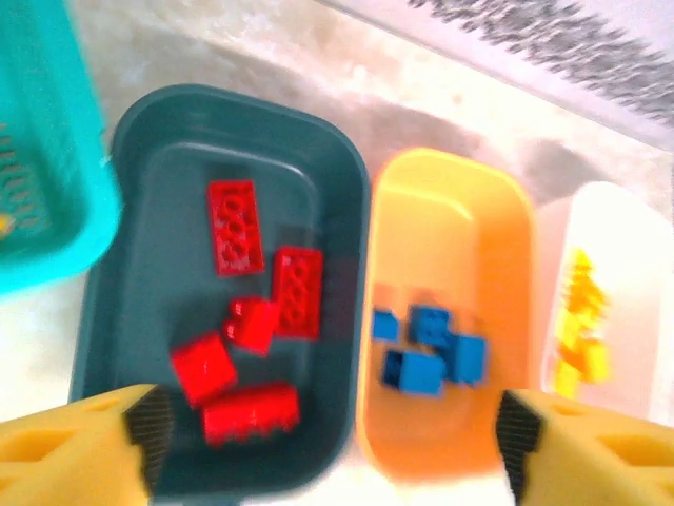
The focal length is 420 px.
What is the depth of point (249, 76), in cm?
33.3
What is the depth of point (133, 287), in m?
0.279
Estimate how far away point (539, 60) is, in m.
0.422
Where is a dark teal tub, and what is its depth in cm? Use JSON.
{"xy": [169, 211], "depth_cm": 29.4}
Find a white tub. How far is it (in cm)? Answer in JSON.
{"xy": [621, 253], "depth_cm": 47.6}
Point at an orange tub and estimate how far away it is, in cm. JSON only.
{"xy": [453, 242], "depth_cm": 39.8}
